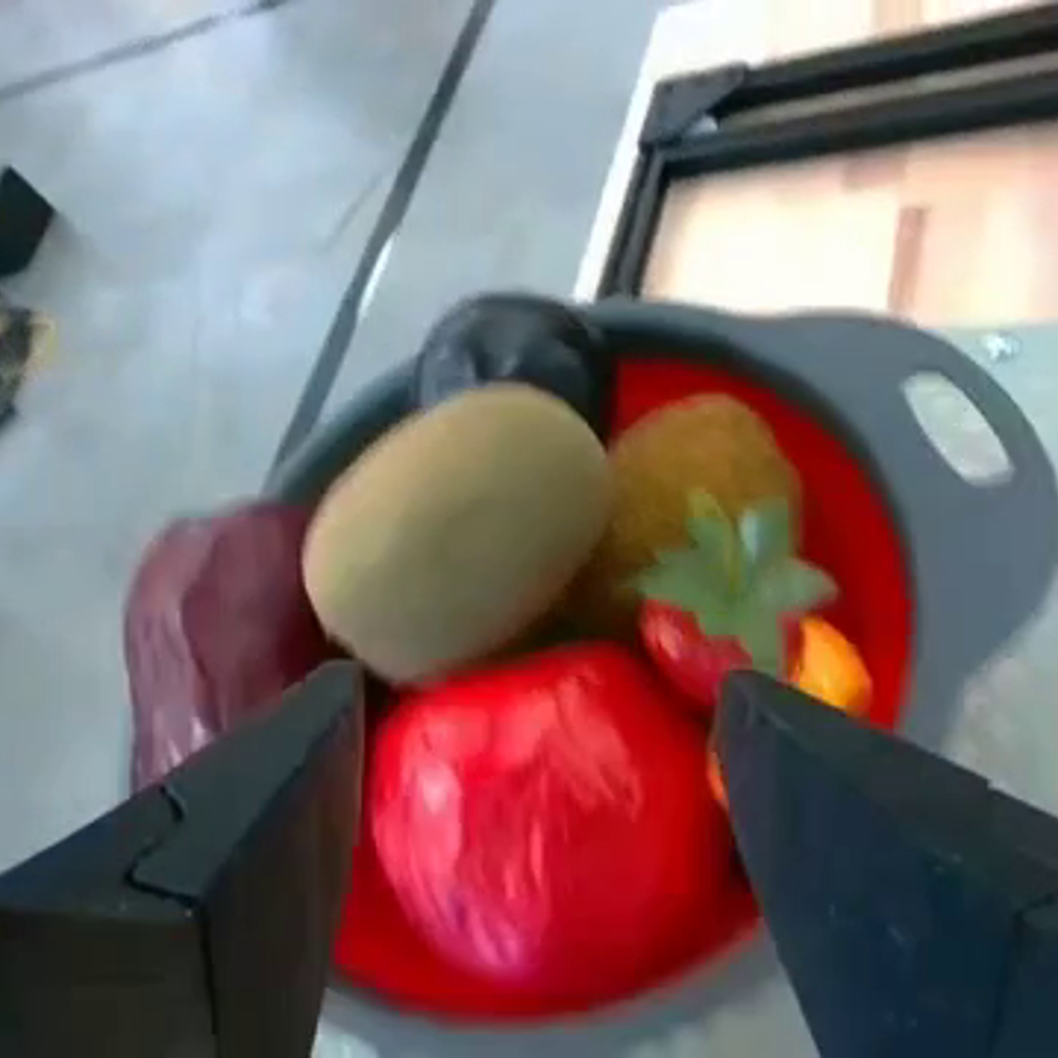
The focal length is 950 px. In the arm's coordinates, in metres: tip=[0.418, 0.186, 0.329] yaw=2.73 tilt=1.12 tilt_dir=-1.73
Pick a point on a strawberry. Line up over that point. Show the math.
Strawberry: at (742, 601)
Going straight down, the gripper lands at: (748, 939)
Error right in the image ≈ 0.016 m
Error up in the image ≈ 0.053 m
Image right, in the arm's axes = (cos(yaw), sin(yaw)) = (cos(2.73), sin(2.73)) = (-0.916, 0.400)
Image up, in the arm's axes = (-sin(yaw), cos(yaw)) = (-0.400, -0.916)
Move = error right · image right + error up · image up = 0.016 · (-0.916, 0.400) + 0.053 · (-0.400, -0.916) = (-0.036, -0.042) m
Goal = tip + move = (0.418, 0.186) + (-0.036, -0.042) = (0.382, 0.144) m
Length of the move = √((-0.036)² + (-0.042)²) = 0.055 m
Lined up before moving (within 0.02 m)? 0.055 ≥ 0.02, so no
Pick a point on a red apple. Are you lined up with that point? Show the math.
Red apple: at (533, 824)
Going straight down, the gripper lands at: (748, 939)
Error right in the image ≈ -0.031 m
Error up in the image ≈ 0.019 m
Image right, in the arm's axes = (cos(yaw), sin(yaw)) = (cos(2.73), sin(2.73)) = (-0.916, 0.400)
Image up, in the arm's axes = (-sin(yaw), cos(yaw)) = (-0.400, -0.916)
Move = error right · image right + error up · image up = -0.031 · (-0.916, 0.400) + 0.019 · (-0.400, -0.916) = (0.021, -0.030) m
Goal = tip + move = (0.418, 0.186) + (0.021, -0.030) = (0.439, 0.156) m
Length of the move = √(0.021² + (-0.030)²) = 0.037 m
Lined up (within 0.02 m)? 0.037 ≥ 0.02, so no
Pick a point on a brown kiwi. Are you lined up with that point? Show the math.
Brown kiwi: at (454, 530)
Going straight down, the gripper lands at: (748, 939)
Error right in the image ≈ -0.034 m
Error up in the image ≈ 0.073 m
Image right, in the arm's axes = (cos(yaw), sin(yaw)) = (cos(2.73), sin(2.73)) = (-0.916, 0.400)
Image up, in the arm's axes = (-sin(yaw), cos(yaw)) = (-0.400, -0.916)
Move = error right · image right + error up · image up = -0.034 · (-0.916, 0.400) + 0.073 · (-0.400, -0.916) = (0.002, -0.080) m
Goal = tip + move = (0.418, 0.186) + (0.002, -0.080) = (0.420, 0.106) m
Length of the move = √(0.002² + (-0.080)²) = 0.080 m
Lined up (within 0.02 m)? 0.080 ≥ 0.02, so no
